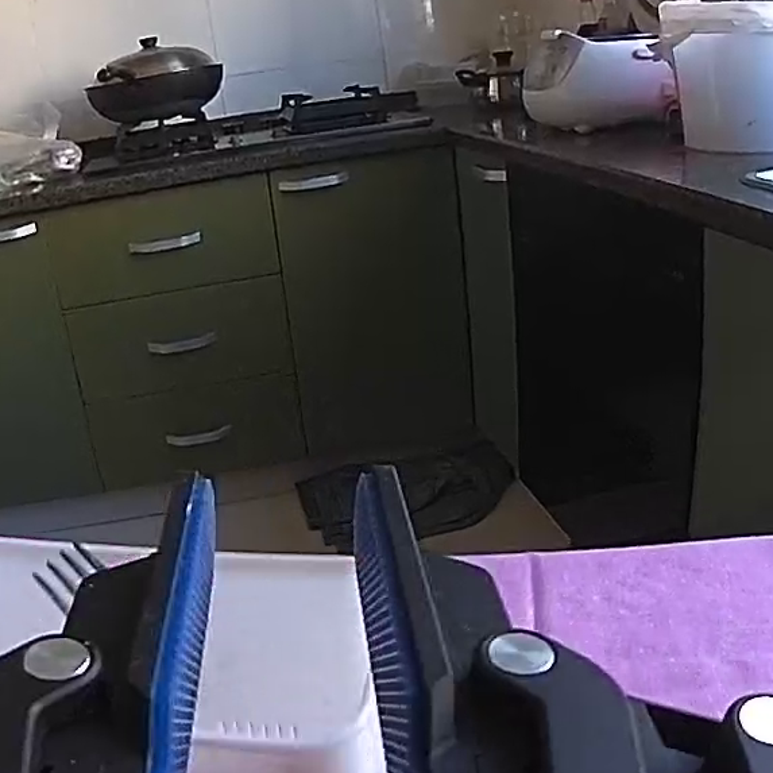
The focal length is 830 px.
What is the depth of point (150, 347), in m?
1.75
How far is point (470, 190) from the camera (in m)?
1.65
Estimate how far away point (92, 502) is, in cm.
185.0
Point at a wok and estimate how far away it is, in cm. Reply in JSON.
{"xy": [154, 80], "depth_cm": 175.1}
